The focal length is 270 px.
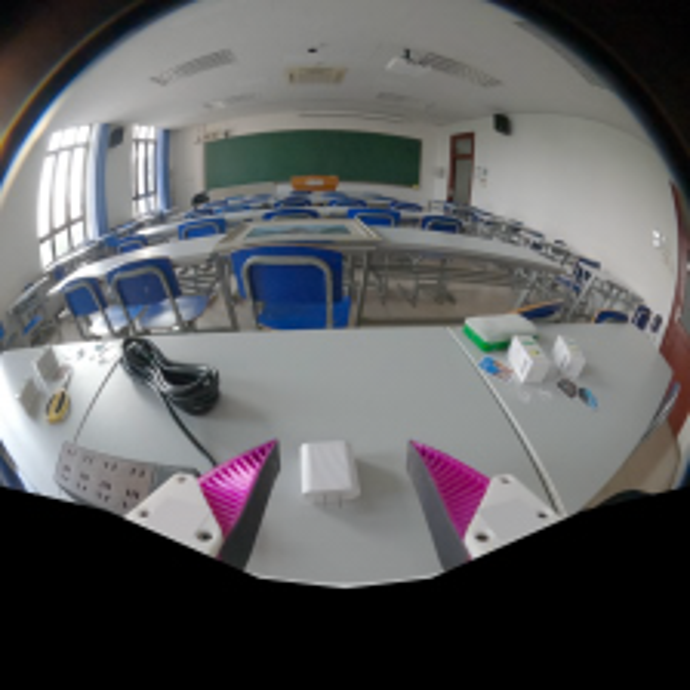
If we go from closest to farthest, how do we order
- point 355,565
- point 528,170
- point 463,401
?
point 355,565, point 463,401, point 528,170

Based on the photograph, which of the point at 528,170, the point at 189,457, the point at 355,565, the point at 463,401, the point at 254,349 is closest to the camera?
the point at 355,565

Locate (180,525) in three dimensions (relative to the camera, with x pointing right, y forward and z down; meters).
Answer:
(-0.054, 0.059, 0.060)

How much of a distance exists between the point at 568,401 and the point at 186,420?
0.547 meters

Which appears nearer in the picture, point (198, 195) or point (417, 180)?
point (198, 195)

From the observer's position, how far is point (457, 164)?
16.378 ft

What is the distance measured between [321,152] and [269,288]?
617.6 centimetres

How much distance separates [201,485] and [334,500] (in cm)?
15.1

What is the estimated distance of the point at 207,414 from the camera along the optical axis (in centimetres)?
28.5

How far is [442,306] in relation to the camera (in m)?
2.314

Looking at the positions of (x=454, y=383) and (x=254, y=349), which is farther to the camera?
(x=254, y=349)

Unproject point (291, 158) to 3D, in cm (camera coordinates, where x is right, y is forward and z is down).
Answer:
(-128.6, 517.7, -438.4)

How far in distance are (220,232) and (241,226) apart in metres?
0.600

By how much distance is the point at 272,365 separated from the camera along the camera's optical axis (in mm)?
370

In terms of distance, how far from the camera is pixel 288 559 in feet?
0.530

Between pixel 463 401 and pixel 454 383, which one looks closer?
pixel 463 401

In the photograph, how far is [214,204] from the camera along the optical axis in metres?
2.922

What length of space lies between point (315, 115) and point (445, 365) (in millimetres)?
6972

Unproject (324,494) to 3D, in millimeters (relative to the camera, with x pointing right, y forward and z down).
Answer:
(-17, 201, 126)

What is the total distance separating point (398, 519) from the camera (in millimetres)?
198

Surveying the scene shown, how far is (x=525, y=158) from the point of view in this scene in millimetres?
2875

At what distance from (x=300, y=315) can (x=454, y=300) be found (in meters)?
1.946

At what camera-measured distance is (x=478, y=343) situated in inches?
16.55
